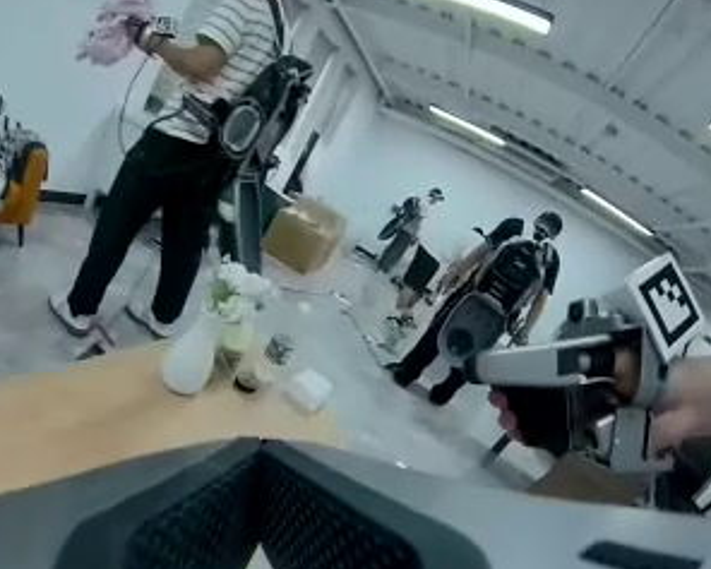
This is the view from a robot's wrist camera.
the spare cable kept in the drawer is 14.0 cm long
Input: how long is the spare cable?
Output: 14.0 cm
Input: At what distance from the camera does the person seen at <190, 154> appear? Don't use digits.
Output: One hundred six centimetres
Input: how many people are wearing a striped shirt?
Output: just one person is wearing a striped shirt.
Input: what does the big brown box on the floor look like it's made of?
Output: it looks like it's made of cardboard.
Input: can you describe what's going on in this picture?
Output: it's a tilted view of a bright indoor room with white walls and strip lights on the ceiling. a few people are standing around wearing bulky packs, and a hand on the right is holding a device with a black and white marker on it. a table in front has a white vase of flowers and some small items.
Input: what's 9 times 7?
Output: 63
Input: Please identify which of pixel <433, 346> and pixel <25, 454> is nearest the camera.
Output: Pixel <25, 454>
